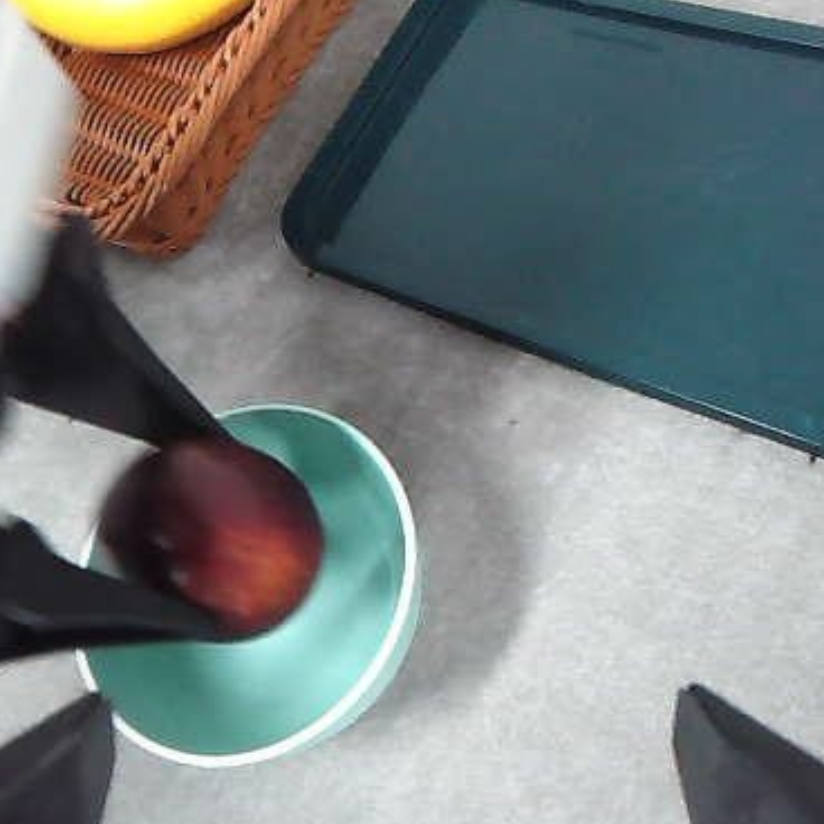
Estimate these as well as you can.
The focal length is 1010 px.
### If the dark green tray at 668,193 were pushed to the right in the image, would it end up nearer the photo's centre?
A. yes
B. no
B

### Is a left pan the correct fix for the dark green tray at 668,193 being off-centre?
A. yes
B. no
B

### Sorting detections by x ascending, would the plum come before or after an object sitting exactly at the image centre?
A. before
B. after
A

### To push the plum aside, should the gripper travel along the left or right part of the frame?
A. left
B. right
A

